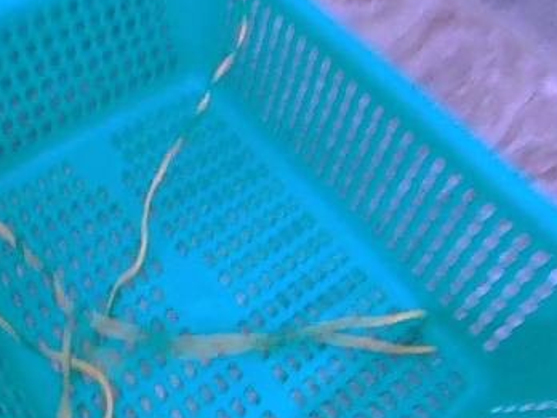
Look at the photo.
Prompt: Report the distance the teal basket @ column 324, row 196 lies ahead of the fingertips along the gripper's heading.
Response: 26.8 cm.

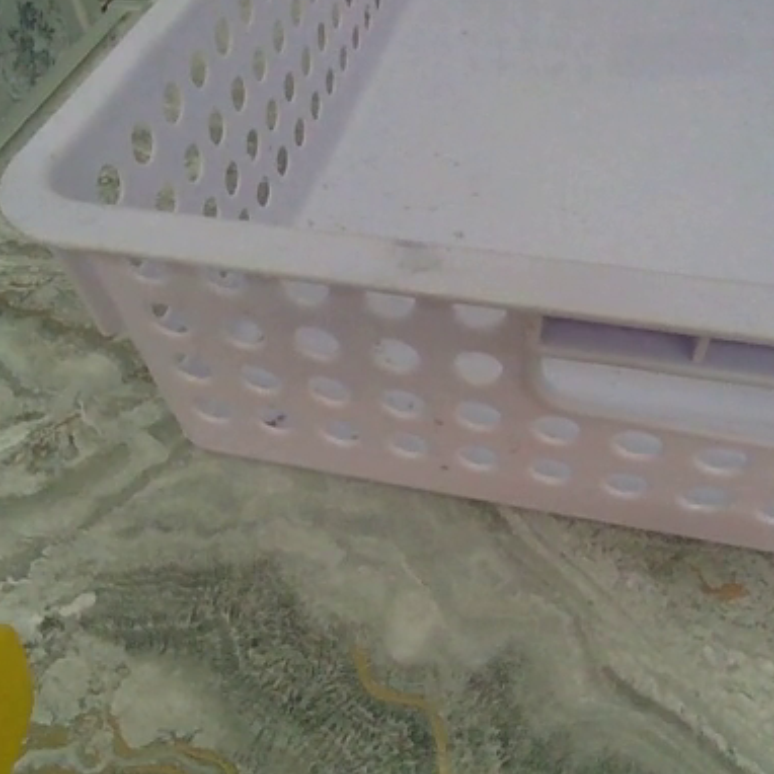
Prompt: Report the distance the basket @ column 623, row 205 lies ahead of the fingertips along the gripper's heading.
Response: 17.4 cm.

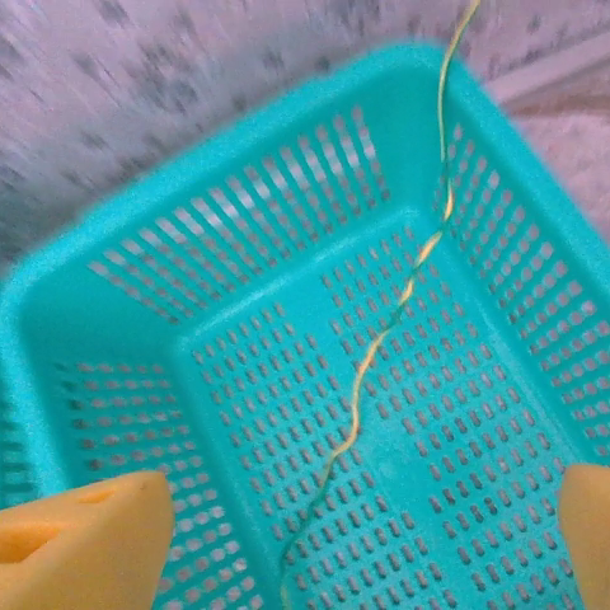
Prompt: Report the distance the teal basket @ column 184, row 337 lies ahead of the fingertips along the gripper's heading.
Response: 22.3 cm.

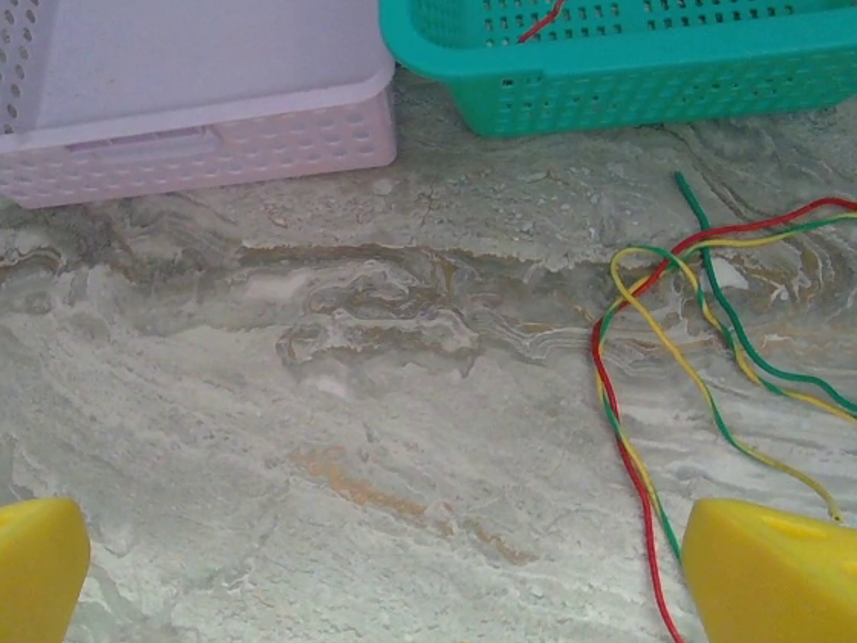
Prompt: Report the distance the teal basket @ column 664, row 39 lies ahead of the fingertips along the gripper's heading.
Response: 17.2 cm.

